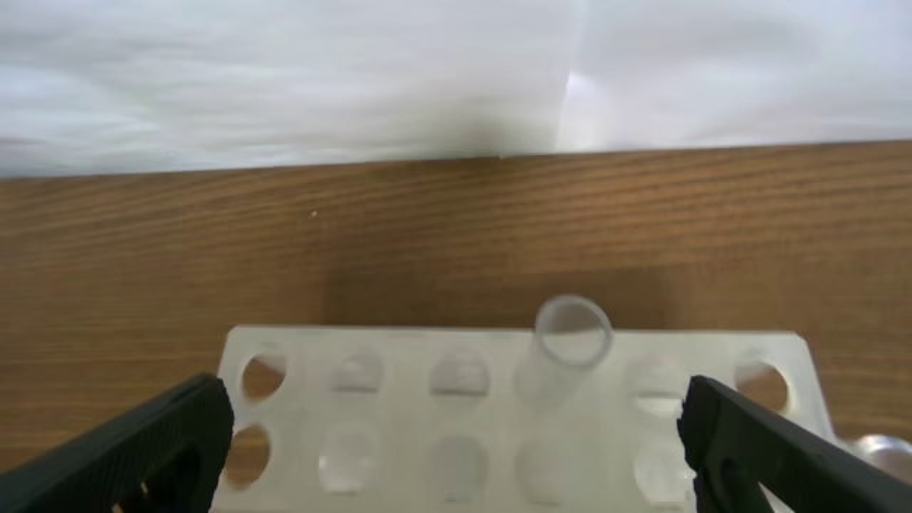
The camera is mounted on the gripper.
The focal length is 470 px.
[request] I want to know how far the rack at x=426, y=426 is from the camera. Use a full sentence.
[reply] The range from the camera to the rack at x=426, y=426 is 5.4 inches.
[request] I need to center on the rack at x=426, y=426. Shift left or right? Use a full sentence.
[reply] For alignment with the rack at x=426, y=426, the direction of travel is left.
